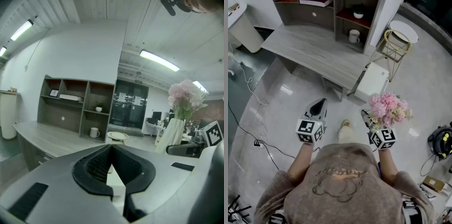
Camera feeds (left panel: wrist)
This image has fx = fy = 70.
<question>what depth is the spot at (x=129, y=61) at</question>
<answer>2031mm</answer>
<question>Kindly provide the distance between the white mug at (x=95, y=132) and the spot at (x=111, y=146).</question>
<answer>623mm</answer>
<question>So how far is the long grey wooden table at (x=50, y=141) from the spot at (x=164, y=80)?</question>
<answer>3885mm</answer>
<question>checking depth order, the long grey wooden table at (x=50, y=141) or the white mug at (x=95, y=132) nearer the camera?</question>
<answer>the long grey wooden table</answer>
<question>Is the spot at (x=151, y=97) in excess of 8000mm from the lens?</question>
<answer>no</answer>
